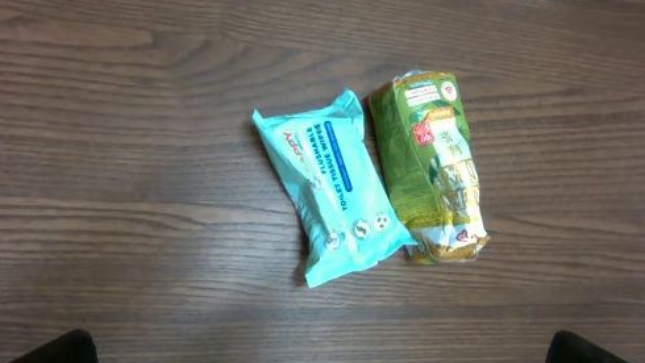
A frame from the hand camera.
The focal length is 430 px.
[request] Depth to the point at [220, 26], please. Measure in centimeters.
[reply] 31.9
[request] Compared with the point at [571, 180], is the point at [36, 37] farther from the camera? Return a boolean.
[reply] False
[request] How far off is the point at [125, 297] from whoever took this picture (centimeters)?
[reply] 27.0
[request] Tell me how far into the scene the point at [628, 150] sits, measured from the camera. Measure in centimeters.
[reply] 40.2
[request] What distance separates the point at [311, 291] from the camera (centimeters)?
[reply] 30.1
